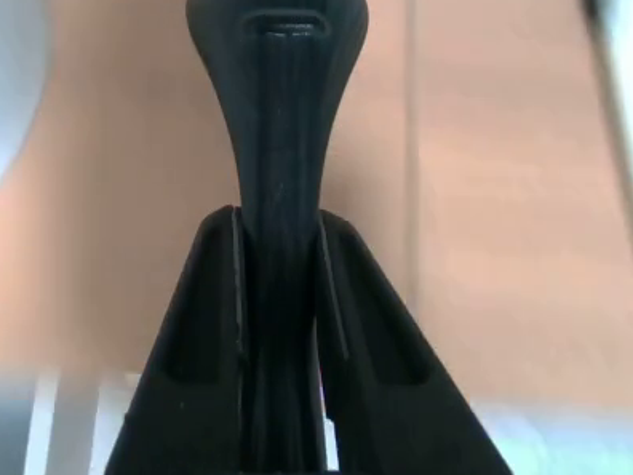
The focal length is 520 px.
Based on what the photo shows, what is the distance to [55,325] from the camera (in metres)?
0.149

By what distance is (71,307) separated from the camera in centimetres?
15.1

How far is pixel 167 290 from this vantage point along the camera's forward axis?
0.156 meters

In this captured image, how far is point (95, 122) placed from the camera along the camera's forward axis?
0.167m

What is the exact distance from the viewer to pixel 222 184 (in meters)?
0.167
